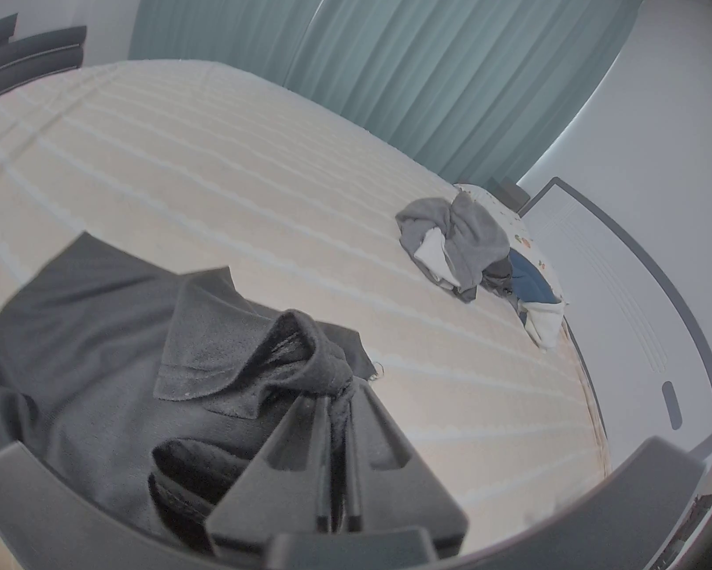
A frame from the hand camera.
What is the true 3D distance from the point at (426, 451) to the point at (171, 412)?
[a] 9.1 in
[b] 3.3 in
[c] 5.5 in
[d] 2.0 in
a
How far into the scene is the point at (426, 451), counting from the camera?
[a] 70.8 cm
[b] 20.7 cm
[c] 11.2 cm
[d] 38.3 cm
b
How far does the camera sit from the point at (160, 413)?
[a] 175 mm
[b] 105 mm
b
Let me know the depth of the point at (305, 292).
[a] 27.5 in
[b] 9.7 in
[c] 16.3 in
b
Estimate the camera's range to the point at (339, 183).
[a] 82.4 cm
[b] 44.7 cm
b
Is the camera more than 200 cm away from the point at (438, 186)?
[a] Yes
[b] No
b
